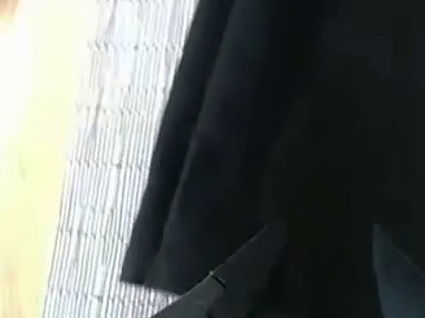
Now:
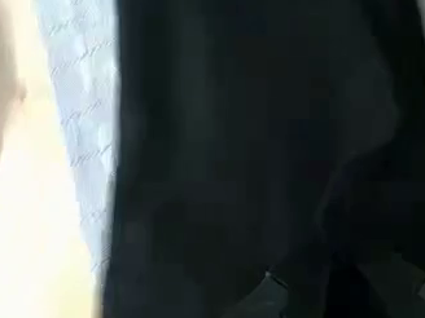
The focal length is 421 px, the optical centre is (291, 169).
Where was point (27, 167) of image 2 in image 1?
[43, 26]
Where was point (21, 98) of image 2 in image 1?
out of view
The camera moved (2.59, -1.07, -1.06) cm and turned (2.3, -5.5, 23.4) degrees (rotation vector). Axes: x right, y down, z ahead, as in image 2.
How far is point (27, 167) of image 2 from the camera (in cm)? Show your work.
In image 1: (43, 26)
Lens distortion: small
Without the rotation = (43, 26) rotated by (-2.3, 5.5, -23.4) degrees = (65, 146)
Parallax in x = 65 - 27 = 38 px
Pixels from centre = 65 - 291 = -226 px
Depth = (focal length * move right - pixels from centre * move ahead) / parallax = (421 * 2.59 - (-226) * (-1.06)) / 38 = (1090.39 - 239.56) / 38 = 850.83 / 38 = 22.4 cm
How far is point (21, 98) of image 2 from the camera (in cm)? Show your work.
In image 1: out of view, so can't triangulate
Depth ~ 23.6 cm
